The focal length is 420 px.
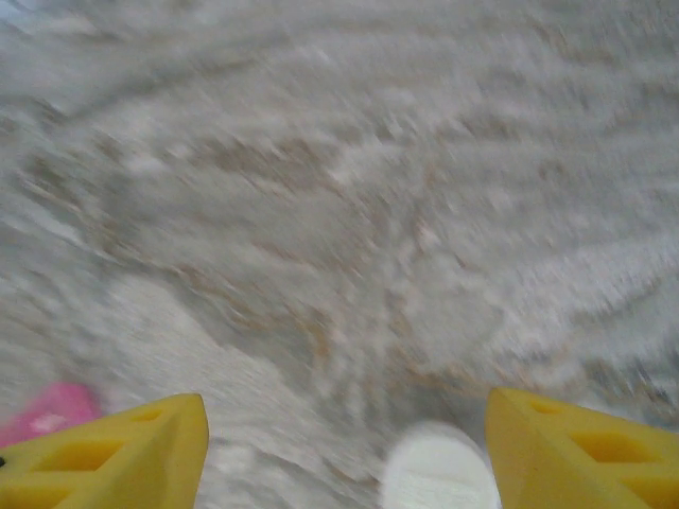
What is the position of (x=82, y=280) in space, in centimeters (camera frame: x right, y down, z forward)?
(-19.1, 1.9, 30.4)

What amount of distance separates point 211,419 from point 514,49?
322 millimetres

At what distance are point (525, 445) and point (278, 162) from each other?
0.261 m

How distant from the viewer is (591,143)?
0.850ft

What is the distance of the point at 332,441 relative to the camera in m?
0.234

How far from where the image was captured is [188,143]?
0.324 metres

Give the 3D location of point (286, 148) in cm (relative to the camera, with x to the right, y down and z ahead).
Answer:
(-4.0, -7.8, 30.4)

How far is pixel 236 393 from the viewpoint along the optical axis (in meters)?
0.254

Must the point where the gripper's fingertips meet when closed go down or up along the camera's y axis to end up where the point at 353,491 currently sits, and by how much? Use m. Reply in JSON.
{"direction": "down", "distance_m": 0.094}

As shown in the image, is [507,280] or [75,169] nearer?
[507,280]

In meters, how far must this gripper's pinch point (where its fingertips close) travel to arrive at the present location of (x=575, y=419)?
0.046

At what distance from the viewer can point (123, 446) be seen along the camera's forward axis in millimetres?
68

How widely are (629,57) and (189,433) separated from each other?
1.103 feet

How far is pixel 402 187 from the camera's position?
0.904 ft

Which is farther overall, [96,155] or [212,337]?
[96,155]

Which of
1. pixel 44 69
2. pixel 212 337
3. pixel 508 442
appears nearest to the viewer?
pixel 508 442

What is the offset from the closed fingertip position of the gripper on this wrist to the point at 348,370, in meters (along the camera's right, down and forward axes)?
(0.003, 0.033, 0.152)

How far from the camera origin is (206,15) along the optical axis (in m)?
0.367

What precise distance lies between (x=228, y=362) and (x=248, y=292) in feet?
0.151

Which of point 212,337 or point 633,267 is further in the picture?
point 212,337

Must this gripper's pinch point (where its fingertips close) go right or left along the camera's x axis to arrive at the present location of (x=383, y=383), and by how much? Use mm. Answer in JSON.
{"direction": "right", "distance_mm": 23}

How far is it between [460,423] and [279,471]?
10.6cm

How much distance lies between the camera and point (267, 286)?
0.273 m

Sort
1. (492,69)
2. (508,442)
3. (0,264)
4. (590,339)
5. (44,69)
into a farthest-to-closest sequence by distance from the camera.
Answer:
(44,69) → (0,264) → (492,69) → (590,339) → (508,442)

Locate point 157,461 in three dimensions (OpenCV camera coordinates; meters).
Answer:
(-0.032, 0.036, 0.071)

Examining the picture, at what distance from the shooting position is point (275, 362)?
0.255m

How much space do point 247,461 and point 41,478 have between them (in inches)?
7.95
